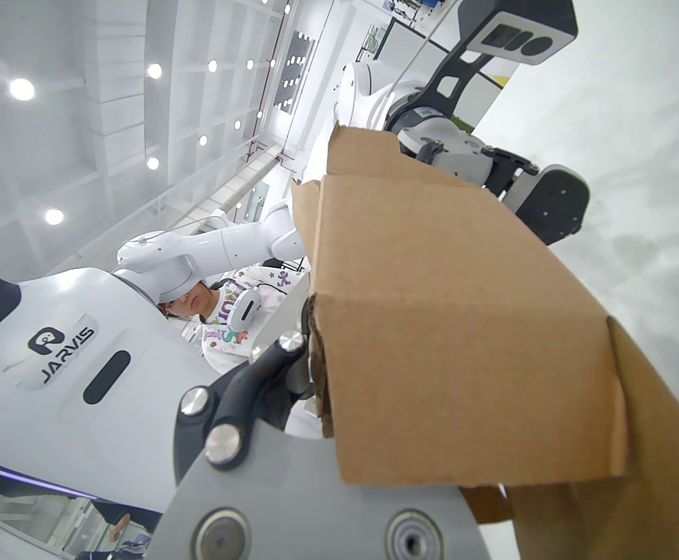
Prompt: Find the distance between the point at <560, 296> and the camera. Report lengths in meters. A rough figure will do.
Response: 0.06

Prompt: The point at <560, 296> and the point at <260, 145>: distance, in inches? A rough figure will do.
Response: 290

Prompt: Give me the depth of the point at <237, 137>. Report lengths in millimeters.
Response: 6044

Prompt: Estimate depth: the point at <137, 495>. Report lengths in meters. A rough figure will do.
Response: 0.30

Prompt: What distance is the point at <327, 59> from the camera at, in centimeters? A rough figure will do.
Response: 502

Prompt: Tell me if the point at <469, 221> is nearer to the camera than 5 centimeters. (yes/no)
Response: No

